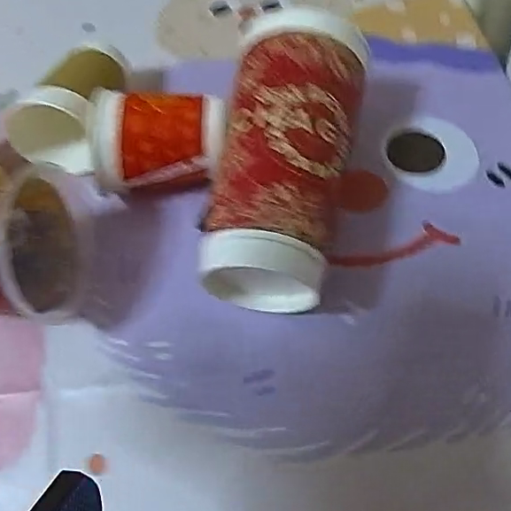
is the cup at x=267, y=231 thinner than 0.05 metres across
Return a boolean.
False
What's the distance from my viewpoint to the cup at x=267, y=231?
~27 centimetres.
